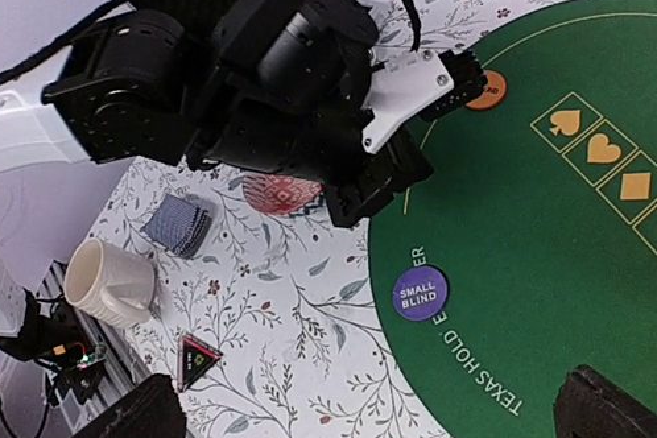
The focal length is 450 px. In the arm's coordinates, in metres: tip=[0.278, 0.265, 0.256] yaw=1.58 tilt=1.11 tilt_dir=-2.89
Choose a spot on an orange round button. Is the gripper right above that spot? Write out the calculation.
Orange round button: at (498, 87)
Going straight down, the gripper lands at: (520, 423)
Offset right in the image: about 0.035 m, after correcting for the viewing angle (in raw pixels, the point is left of the landing spot)
Offset up in the image: about 0.306 m
Image right, in the arm's axes = (cos(yaw), sin(yaw)) = (cos(1.58), sin(1.58)) = (-0.009, 1.000)
Image up, in the arm's axes = (-sin(yaw), cos(yaw)) = (-1.000, -0.009)
Move = offset right * image right + offset up * image up = 0.035 * (-0.009, 1.000) + 0.306 * (-1.000, -0.009) = (-0.306, 0.032) m
Target = tip + move = (0.278, 0.265) + (-0.306, 0.032) = (-0.028, 0.297) m
Length of the move = sqrt((-0.306)^2 + 0.032^2) = 0.308 m
Lined up (within 0.02 m)? 0.308 >= 0.02, so no
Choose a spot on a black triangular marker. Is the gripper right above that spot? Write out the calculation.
Black triangular marker: at (198, 355)
Going straight down, the gripper lands at: (520, 423)
Offset right in the image: about -0.310 m
Offset up in the image: about 0.081 m
Image right, in the arm's axes = (cos(yaw), sin(yaw)) = (cos(1.58), sin(1.58)) = (-0.009, 1.000)
Image up, in the arm's axes = (-sin(yaw), cos(yaw)) = (-1.000, -0.009)
Move = offset right * image right + offset up * image up = -0.310 * (-0.009, 1.000) + 0.081 * (-1.000, -0.009) = (-0.078, -0.311) m
Target = tip + move = (0.278, 0.265) + (-0.078, -0.311) = (0.200, -0.046) m
Length of the move = sqrt((-0.078)^2 + (-0.311)^2) = 0.321 m
Lined up (within 0.02 m)? 0.321 >= 0.02, so no
